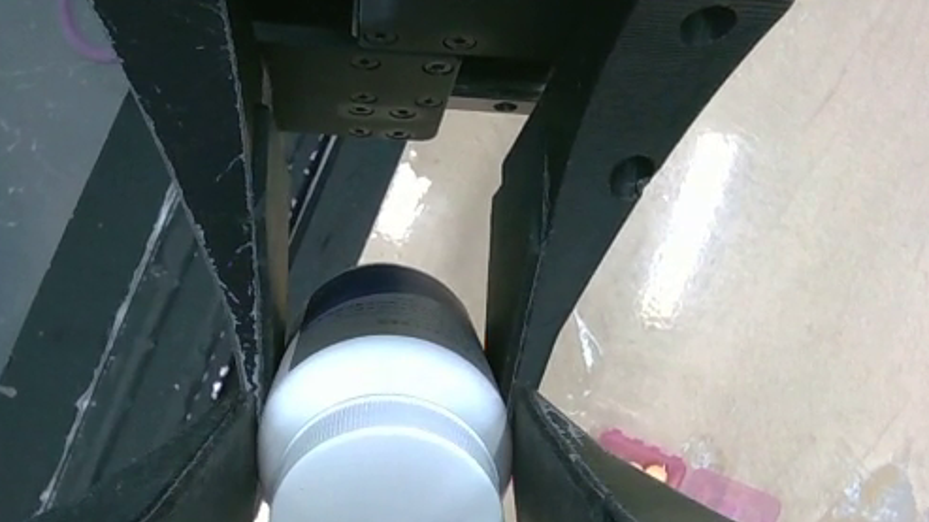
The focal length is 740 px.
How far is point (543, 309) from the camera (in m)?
0.151
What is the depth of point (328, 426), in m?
0.121
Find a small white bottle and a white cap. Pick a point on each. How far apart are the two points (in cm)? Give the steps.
Small white bottle: pixel (385, 421), depth ≈ 11.8 cm
White cap: pixel (385, 505), depth ≈ 11.9 cm
Offset in the image plane ≈ 1.4 cm
Depth offset = 11.9 - 11.8 = 0.1 cm
Straight-line distance = √(offset in the image plane² + depth offset²) = √(1.4² + 0.1²) = 1.4 cm
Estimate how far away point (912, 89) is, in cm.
35.0
